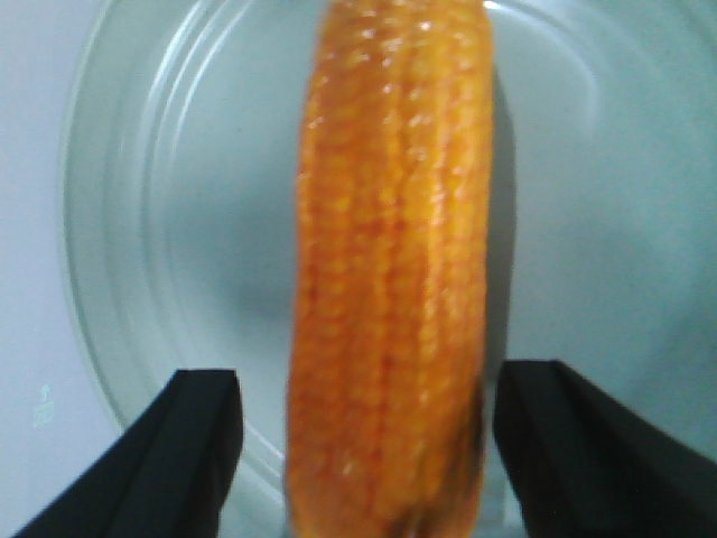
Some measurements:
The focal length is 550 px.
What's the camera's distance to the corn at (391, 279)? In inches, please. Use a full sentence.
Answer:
The z-distance from the camera to the corn at (391, 279) is 4.4 in.
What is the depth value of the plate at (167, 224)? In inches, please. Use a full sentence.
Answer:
The plate at (167, 224) lies at roughly 6.9 in from the camera.
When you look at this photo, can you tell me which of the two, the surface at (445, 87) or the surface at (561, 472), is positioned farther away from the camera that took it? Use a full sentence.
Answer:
Seen from the camera, of the surface at (445, 87) and the surface at (561, 472) the further one is the surface at (445, 87).
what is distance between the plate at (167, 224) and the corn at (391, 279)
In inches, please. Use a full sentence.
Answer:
In the real scene, the plate at (167, 224) and the corn at (391, 279) are separated by 3.7 in, point to point.
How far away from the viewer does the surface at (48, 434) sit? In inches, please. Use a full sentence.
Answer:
The estimated depth of the surface at (48, 434) from the camera is 8.4 in.
